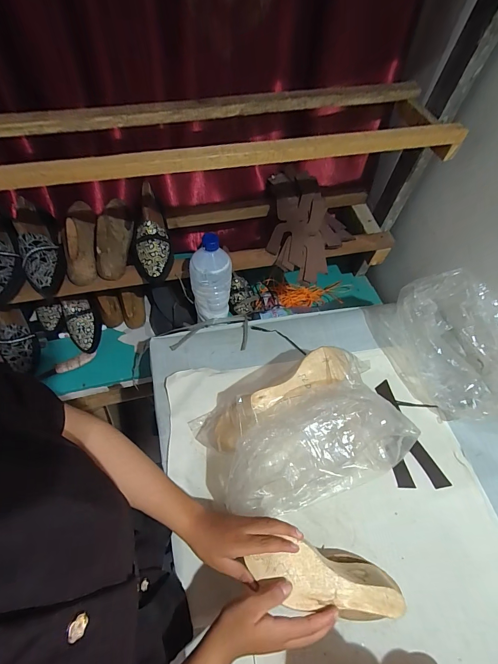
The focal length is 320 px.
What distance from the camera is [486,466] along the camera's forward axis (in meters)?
0.57

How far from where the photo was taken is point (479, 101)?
0.63m

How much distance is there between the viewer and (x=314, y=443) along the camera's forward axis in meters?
0.41

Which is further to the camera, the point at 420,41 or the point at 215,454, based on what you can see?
the point at 420,41

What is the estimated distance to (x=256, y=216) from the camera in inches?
34.00

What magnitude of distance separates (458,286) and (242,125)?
520 millimetres

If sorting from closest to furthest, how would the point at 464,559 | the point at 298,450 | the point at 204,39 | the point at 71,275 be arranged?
the point at 298,450 < the point at 464,559 < the point at 71,275 < the point at 204,39

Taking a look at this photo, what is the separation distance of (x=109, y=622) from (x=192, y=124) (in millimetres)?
737

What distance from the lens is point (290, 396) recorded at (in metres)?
0.50

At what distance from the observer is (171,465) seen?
0.52 m

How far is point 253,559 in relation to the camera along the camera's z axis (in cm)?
37.3

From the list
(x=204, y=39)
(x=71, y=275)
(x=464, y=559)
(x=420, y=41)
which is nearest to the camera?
(x=464, y=559)

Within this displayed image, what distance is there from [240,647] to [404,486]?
370 mm

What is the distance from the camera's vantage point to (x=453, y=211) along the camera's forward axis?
717 millimetres

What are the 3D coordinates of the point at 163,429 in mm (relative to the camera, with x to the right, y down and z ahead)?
(-160, 186, 570)

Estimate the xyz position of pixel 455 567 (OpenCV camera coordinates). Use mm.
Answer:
(331, 380, 473)

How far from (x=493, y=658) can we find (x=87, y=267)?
0.93m

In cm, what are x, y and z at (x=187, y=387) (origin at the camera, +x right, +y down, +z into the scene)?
(-12.0, 11.2, 60.7)

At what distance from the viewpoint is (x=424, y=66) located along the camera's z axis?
74.9 cm

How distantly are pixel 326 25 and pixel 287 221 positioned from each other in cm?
31.9

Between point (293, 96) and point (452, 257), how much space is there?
0.47m

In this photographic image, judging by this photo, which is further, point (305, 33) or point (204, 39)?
point (204, 39)

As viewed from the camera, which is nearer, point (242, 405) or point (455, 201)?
point (242, 405)
